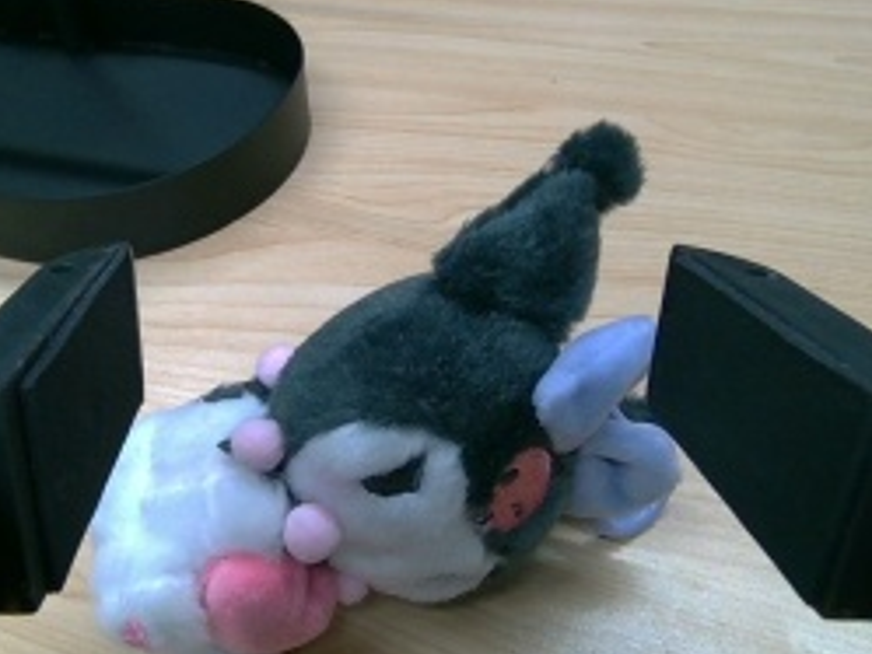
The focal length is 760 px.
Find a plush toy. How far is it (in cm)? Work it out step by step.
Location: (376, 470)
Opposite edges: (134, 643), (629, 319)
Apparent size = sqrt((629 - 134)^2 + (643 - 319)^2) = 592 px
Physical size: about 10.7 cm
Distance = focal length * physical size / apparent size = 760 * 10.7 / 592 = 13.7 cm
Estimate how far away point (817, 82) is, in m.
0.305
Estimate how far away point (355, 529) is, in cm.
13.3
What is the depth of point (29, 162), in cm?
31.5
